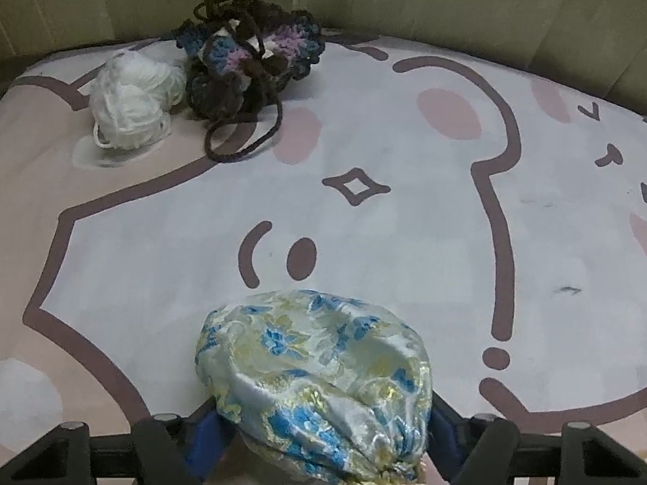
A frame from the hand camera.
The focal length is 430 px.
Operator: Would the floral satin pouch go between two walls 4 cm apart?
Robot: no
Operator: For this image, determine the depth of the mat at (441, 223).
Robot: 22.9 cm
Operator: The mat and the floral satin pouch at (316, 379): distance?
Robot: 14.0 cm
